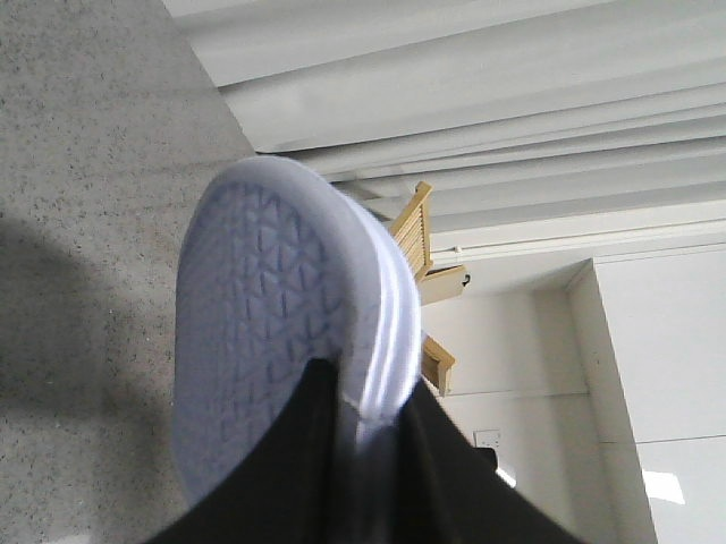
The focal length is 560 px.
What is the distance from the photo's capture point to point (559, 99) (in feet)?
2.73

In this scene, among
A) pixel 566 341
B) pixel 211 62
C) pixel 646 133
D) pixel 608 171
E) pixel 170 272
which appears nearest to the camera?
pixel 170 272

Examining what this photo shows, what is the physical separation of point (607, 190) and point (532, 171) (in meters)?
0.25

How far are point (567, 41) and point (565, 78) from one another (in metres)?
0.07

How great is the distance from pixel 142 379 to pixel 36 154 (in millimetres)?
199

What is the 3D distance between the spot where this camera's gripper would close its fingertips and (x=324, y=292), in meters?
0.03

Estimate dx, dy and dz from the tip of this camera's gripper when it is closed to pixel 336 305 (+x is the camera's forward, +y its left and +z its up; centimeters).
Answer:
(0.6, 0.6, 2.1)

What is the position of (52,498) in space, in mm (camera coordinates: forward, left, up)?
(344, 190, -152)

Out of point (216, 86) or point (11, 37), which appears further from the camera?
point (216, 86)

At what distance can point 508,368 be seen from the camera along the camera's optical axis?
189.8 centimetres

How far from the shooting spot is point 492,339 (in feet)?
6.33

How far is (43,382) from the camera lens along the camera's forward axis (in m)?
0.35

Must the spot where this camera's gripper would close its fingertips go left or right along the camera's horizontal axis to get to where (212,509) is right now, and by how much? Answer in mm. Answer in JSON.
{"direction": "left", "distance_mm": 17}

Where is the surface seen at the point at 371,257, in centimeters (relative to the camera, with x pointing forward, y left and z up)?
(11.5, -0.2, -0.2)

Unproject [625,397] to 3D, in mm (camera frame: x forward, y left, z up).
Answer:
(1491, -692, -391)

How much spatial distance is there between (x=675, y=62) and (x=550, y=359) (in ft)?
4.22

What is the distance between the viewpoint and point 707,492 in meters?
1.39

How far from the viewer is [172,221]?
0.56 metres

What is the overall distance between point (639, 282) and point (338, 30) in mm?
1253

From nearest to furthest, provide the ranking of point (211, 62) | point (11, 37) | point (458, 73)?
point (11, 37) < point (211, 62) < point (458, 73)

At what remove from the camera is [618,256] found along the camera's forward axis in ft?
5.13

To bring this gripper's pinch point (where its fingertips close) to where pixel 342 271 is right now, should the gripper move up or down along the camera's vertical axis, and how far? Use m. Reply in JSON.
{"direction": "up", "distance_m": 0.028}

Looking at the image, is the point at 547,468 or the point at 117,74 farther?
the point at 547,468

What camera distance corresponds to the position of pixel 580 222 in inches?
53.83

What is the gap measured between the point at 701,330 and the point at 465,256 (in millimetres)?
663

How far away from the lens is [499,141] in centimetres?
93.1

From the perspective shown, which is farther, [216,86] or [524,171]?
[524,171]
